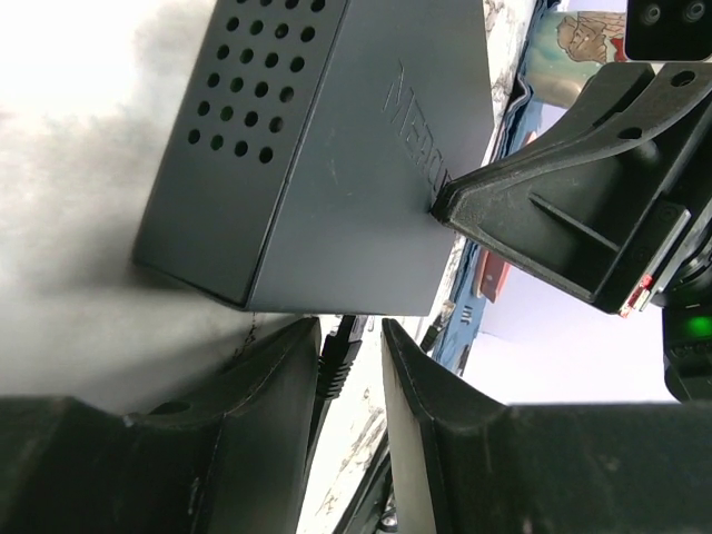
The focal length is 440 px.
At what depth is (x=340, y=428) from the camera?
231 mm

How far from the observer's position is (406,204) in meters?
0.126

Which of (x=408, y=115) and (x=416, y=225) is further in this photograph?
(x=416, y=225)

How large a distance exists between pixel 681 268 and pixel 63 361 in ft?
0.804

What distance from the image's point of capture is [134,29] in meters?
0.063

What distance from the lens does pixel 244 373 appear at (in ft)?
0.311

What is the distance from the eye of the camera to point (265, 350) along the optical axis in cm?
10.9

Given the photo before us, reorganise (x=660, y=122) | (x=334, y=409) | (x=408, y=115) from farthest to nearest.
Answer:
1. (x=334, y=409)
2. (x=660, y=122)
3. (x=408, y=115)

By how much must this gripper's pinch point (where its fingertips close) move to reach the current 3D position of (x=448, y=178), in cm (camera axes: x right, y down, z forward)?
(3.9, -5.3, 1.1)

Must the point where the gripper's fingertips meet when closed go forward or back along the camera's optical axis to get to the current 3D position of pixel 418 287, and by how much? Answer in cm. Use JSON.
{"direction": "forward", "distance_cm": 2.6}

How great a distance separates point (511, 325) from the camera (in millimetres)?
747

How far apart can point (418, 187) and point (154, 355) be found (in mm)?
86

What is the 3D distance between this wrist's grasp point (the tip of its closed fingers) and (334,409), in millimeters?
75

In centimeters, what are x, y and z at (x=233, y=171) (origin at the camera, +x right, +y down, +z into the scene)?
(-2.0, -1.6, 7.1)

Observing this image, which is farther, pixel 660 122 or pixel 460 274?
pixel 460 274

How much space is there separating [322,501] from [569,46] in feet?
1.286

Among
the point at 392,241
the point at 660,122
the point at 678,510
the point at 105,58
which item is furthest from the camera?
the point at 660,122

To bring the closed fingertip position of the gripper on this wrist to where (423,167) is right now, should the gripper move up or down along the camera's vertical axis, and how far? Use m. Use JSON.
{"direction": "up", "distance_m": 0.050}

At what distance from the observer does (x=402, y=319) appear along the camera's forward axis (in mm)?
275

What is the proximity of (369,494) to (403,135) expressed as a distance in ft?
1.113

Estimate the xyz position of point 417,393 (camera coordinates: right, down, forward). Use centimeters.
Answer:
(1.1, 2.3, 8.2)

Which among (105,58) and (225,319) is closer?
(105,58)

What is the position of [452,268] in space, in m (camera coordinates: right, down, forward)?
(0.082, -0.003, 0.384)

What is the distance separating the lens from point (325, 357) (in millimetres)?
154

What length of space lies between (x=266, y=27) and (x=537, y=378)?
787 mm

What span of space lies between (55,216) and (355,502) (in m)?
0.333

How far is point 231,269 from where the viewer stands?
0.229ft
